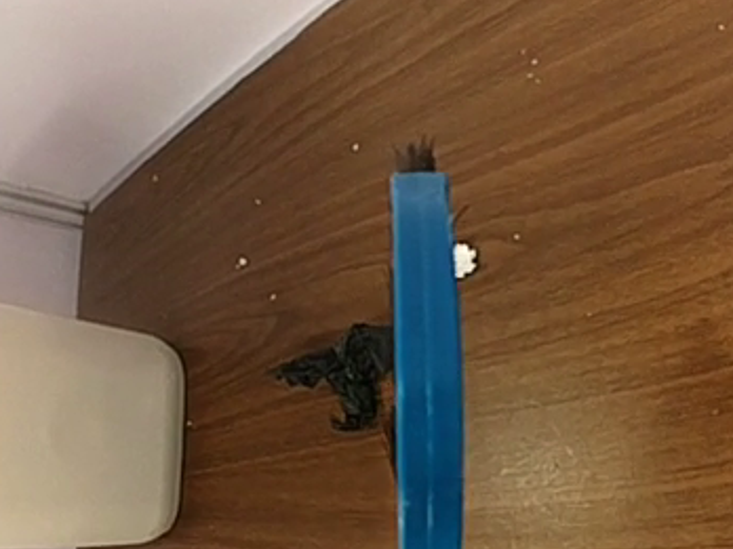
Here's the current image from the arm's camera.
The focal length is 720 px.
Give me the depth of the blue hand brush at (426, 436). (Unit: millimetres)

about 81 millimetres

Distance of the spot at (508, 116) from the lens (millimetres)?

about 385 millimetres

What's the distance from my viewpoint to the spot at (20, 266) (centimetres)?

about 81.3 centimetres

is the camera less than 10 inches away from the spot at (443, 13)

no

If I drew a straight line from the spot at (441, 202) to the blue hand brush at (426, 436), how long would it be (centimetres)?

about 3.5 centimetres

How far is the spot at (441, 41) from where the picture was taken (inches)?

about 17.2 inches

